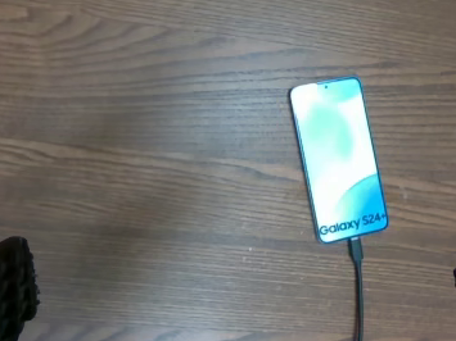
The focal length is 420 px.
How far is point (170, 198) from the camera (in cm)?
39.6
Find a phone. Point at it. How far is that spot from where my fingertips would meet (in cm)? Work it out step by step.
Where the fingertips would meet: at (231, 261), depth ~ 9.5 cm
Phone: at (344, 185), depth ~ 41.5 cm
Forward = object depth - fingertip depth = 41.5 - 9.5 = 32.0 cm
Right of the fingertips ~ 10.9 cm
Down from the fingertips ~ 3.8 cm
Total distance = sqrt(forward**2 + right**2 + down**2) = sqrt(32.0**2 + 10.9**2 + 3.8**2) = 34.0 cm
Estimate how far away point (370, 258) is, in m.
0.423
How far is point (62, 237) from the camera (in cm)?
37.9
